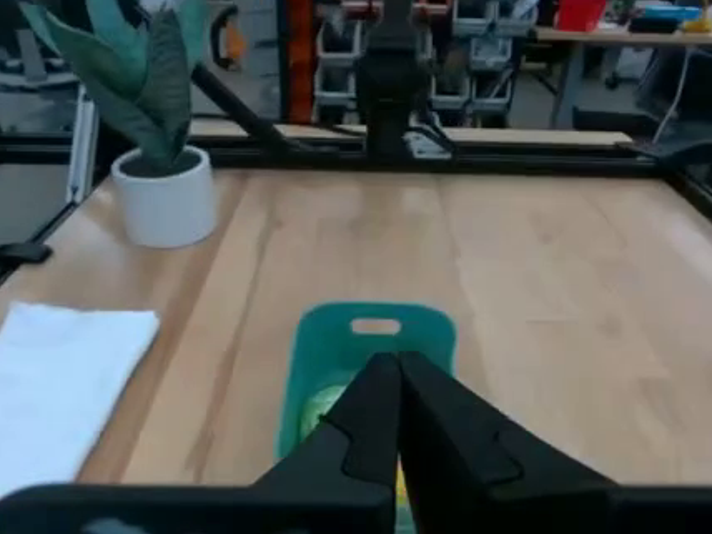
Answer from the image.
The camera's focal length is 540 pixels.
Q1. Tell me if pixel (x=596, y=12) is beyond 300 cm from the camera. Yes or no?
A1. no

Q2. How much distance separates the camera from pixel (x=187, y=474) in centimeters? Number only.
A2. 31.4

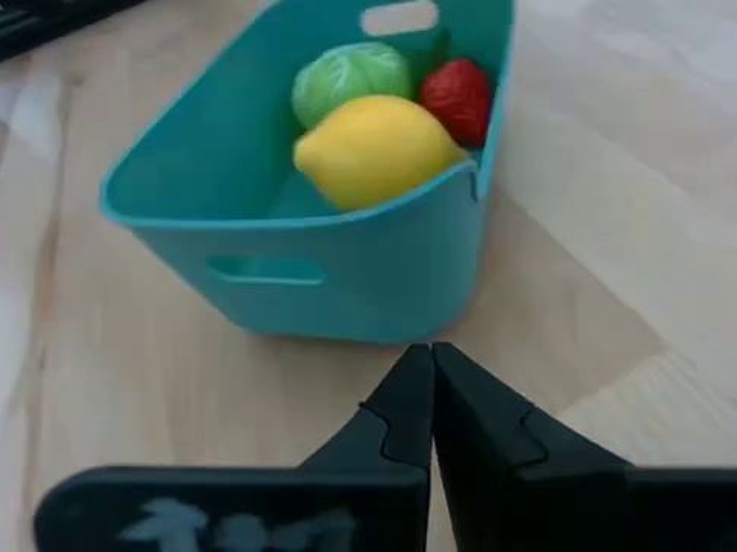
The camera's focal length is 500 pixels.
Q3. Tell me if pixel (x=407, y=292) is beyond 20 cm from the camera. Yes or no?
A3. no

Q4. How much distance separates the camera from pixel (x=508, y=151) in centimeters? Number only.
A4. 20.4

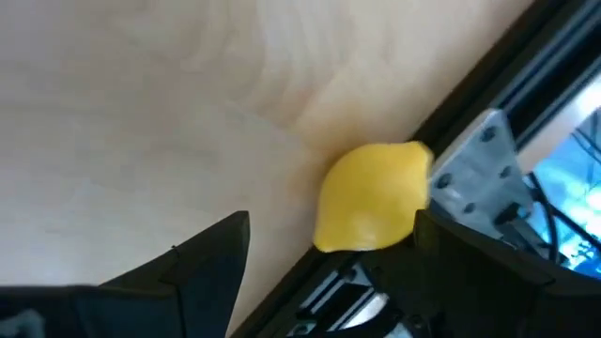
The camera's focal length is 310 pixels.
Q5. Tell me if pixel (x=17, y=38) is beyond 15 cm from the camera. Yes or no?
A5. no

Q6. How much distance separates the camera from pixel (x=38, y=114) in centimeters? Number only.
A6. 8.0

